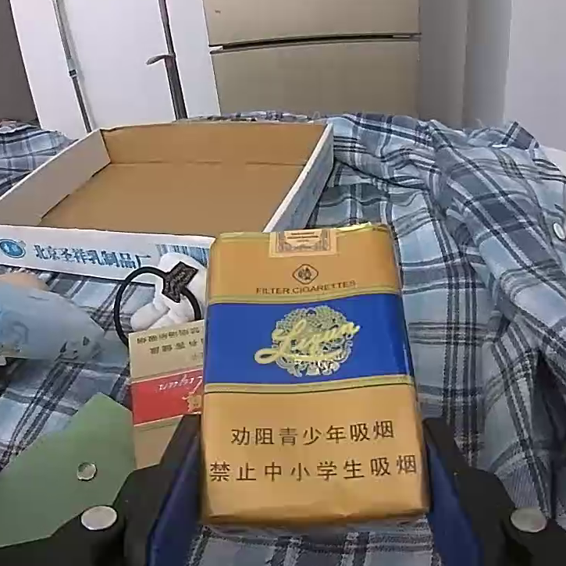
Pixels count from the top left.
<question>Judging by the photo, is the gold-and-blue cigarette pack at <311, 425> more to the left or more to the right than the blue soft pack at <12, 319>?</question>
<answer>right</answer>
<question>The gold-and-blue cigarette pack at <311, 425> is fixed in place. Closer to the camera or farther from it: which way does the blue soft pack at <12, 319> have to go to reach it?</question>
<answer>closer</answer>
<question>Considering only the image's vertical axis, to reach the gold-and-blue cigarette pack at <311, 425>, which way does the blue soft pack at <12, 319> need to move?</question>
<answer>down</answer>
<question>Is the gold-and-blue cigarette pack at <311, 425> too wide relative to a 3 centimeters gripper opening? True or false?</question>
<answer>True.</answer>
